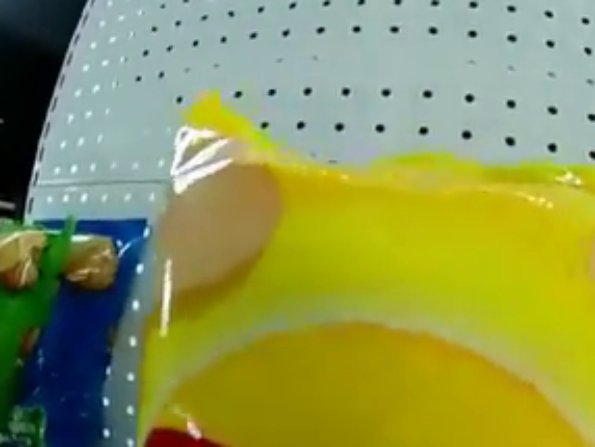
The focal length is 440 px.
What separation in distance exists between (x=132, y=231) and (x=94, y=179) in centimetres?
7.7

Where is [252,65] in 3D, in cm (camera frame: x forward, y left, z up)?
(29.3, 3.2, 11.1)

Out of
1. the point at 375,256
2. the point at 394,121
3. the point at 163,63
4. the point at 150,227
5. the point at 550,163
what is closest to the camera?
the point at 375,256

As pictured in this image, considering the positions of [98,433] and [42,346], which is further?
[98,433]

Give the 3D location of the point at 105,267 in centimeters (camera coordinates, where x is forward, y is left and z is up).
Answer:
(26.5, 12.5, -2.3)

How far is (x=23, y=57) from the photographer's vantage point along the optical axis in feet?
7.997

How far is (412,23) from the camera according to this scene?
0.849 ft

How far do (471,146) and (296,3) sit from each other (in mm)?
165

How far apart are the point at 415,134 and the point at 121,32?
28.1 centimetres

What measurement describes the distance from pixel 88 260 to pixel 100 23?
0.252 meters

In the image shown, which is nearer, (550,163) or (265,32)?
(550,163)

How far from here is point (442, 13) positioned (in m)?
0.253

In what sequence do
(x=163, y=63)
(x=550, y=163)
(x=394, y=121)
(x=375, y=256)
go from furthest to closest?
(x=163, y=63), (x=394, y=121), (x=550, y=163), (x=375, y=256)

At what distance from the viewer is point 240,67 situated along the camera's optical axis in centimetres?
29.6

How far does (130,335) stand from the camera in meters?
0.280

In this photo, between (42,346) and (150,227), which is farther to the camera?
(150,227)

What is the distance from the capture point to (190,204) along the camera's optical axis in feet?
0.210

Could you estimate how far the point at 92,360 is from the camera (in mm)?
261

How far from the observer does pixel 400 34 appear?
260 millimetres

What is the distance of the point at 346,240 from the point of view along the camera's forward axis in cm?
5.0

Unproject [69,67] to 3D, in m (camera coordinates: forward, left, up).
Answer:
(0.370, 0.221, 0.162)

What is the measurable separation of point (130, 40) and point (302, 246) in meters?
0.370

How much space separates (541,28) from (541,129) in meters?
0.075
